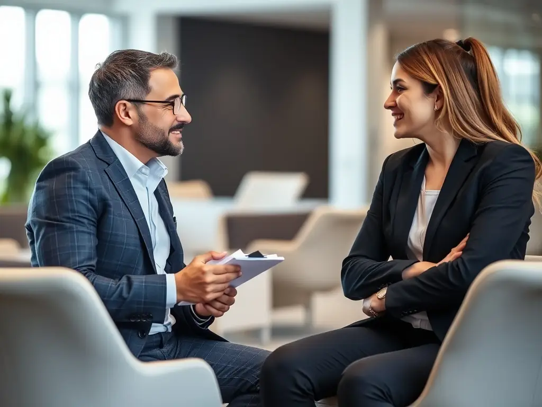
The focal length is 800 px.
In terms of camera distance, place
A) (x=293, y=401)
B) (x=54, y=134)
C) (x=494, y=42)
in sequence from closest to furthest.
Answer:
(x=293, y=401)
(x=494, y=42)
(x=54, y=134)

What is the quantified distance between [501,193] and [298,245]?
3.10 metres

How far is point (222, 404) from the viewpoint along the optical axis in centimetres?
185

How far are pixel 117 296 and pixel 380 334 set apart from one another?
71 cm

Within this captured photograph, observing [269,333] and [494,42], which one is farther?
[494,42]

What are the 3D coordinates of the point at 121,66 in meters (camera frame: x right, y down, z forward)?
(-0.39, -0.36, 2.12)

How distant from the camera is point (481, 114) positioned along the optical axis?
216 centimetres

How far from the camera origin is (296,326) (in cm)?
568

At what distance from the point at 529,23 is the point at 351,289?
5.97m

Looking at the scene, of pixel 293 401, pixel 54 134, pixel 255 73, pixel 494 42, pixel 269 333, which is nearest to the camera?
pixel 293 401

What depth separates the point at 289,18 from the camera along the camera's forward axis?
42.8 feet

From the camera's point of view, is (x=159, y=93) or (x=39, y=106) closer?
(x=159, y=93)

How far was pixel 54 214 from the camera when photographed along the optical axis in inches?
73.8

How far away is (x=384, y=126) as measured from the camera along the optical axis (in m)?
10.5

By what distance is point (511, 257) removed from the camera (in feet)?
6.61

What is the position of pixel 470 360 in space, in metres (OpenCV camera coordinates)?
(0.43, 0.33, 1.72)

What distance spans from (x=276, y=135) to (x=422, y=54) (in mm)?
11793

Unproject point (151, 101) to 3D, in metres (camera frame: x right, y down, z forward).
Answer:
(-0.32, -0.27, 2.13)

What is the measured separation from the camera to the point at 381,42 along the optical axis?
33.8 feet

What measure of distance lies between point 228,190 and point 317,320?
7.85m

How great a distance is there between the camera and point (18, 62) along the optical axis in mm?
11227

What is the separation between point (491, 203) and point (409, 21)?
10466mm

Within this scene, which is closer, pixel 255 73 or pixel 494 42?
pixel 494 42
